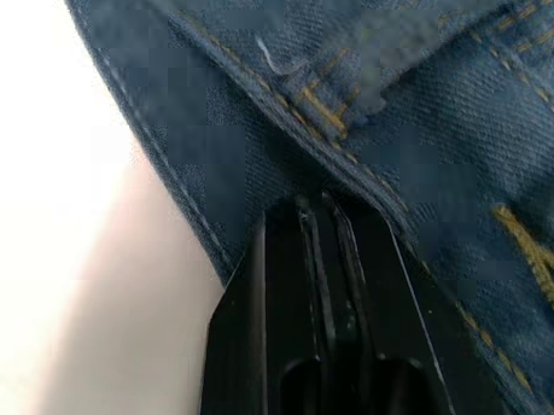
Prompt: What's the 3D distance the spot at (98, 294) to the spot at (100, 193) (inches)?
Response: 0.9

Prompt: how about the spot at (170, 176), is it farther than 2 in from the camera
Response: yes

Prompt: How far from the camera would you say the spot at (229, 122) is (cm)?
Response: 9.5

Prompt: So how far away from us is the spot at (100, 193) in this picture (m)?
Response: 0.106

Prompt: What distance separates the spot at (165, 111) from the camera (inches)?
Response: 3.9

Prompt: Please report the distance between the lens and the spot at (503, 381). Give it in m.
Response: 0.080

